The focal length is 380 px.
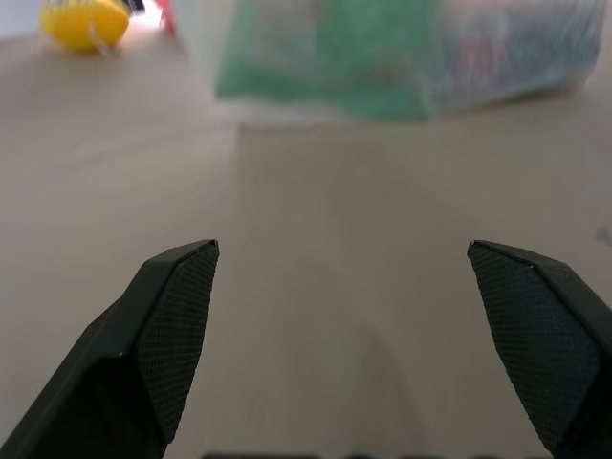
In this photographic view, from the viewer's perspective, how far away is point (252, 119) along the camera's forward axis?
0.841ft

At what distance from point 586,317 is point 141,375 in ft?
0.240

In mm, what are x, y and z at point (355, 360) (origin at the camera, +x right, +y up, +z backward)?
(15, -39, -116)

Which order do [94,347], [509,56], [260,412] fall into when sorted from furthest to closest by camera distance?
[509,56], [260,412], [94,347]

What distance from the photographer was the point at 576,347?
0.062 m

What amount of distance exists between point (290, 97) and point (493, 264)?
0.191 metres

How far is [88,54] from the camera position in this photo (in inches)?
16.56

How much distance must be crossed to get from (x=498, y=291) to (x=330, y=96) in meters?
0.191

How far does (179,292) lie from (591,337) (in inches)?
2.87

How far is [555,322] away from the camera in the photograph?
0.067 metres

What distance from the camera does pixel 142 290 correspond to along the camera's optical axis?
68 mm

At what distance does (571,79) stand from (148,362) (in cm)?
31.1

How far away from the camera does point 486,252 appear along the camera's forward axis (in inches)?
3.78

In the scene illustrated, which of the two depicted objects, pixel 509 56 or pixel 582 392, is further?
pixel 509 56

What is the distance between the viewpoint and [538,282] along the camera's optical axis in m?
0.073

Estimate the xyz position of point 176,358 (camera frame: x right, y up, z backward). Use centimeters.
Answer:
(-2.5, -2.5, -7.3)

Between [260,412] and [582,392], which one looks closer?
[582,392]

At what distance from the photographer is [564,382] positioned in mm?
65

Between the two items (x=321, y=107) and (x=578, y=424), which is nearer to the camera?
(x=578, y=424)

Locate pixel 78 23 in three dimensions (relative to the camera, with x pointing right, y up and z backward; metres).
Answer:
(-0.226, 0.208, -0.372)

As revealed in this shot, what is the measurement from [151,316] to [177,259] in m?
0.017

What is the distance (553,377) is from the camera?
0.068m

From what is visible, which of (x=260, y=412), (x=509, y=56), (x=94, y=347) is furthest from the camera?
(x=509, y=56)
